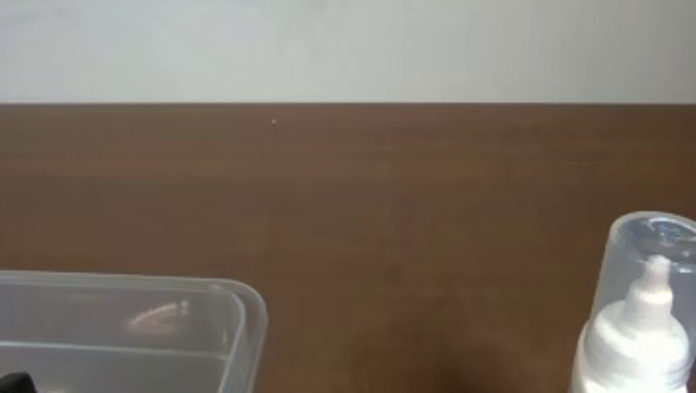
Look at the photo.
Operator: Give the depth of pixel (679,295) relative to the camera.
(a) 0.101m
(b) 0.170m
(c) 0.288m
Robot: b
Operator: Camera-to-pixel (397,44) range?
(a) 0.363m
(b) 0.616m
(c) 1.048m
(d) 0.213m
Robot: b
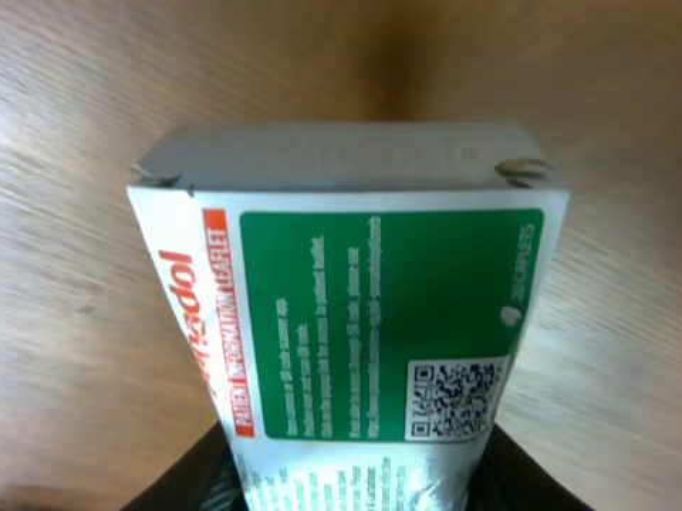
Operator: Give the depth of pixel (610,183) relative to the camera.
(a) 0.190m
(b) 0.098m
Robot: b
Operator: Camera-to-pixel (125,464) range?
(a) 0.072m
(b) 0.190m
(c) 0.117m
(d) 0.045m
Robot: b
